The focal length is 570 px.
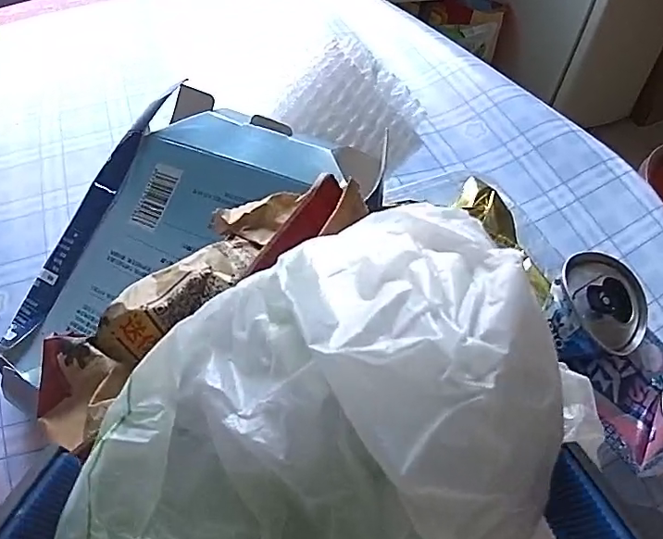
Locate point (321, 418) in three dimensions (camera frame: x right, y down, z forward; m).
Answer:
(-0.002, 0.024, 0.092)

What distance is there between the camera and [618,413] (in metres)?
0.237

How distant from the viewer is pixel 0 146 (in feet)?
1.129

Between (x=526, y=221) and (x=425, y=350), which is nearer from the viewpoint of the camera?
(x=425, y=350)

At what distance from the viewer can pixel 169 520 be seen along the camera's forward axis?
95 millimetres

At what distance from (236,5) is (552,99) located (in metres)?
1.373

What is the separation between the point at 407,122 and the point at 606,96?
1688 mm

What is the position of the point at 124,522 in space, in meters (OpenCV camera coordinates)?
(-0.039, 0.047, 0.095)

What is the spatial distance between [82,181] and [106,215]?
96mm

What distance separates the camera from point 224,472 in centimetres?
9.5

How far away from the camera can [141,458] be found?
3.83 inches

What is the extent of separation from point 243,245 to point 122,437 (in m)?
0.068

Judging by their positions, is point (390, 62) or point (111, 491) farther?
point (390, 62)

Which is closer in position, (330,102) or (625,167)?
(330,102)

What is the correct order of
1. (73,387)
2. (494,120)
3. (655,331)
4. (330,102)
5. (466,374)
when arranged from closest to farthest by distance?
(466,374)
(73,387)
(330,102)
(655,331)
(494,120)

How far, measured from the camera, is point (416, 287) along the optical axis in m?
0.100

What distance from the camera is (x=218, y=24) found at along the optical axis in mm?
466

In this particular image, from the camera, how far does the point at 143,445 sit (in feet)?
0.321

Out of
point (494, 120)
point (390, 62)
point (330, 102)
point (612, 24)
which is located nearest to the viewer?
point (330, 102)

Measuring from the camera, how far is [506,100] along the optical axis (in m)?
0.399

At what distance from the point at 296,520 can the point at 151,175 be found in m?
0.200

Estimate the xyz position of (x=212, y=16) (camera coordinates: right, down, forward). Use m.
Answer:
(-0.106, -0.231, 0.476)

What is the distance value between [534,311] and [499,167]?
299mm
